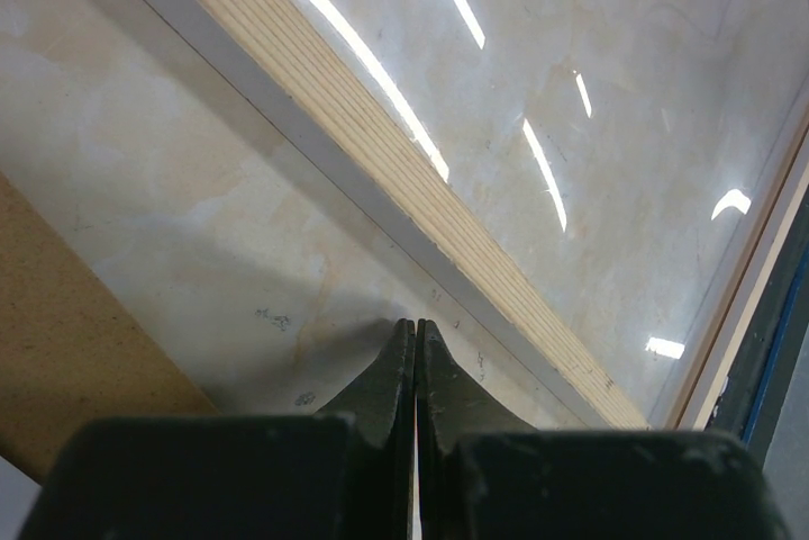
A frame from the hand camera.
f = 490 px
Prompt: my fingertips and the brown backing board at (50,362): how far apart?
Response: 91 mm

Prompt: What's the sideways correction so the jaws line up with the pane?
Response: right 70 mm

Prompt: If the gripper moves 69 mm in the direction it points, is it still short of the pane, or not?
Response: yes

